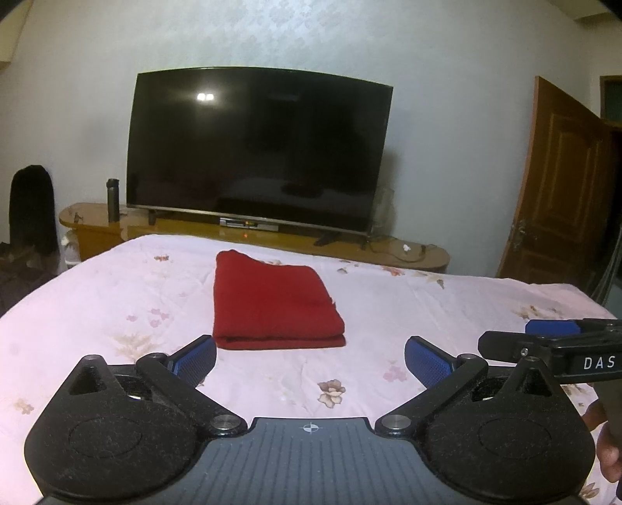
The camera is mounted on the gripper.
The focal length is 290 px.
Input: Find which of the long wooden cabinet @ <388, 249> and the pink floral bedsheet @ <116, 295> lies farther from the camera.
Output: The long wooden cabinet.
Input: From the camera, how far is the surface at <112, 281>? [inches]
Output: Approximately 16.8 inches.
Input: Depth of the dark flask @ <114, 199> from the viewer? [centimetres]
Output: Approximately 111.3 centimetres.
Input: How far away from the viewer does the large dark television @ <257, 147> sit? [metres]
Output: Approximately 1.169 metres.
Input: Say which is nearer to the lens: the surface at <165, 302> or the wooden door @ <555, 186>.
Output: The surface at <165, 302>.
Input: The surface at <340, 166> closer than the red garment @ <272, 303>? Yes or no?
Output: No.
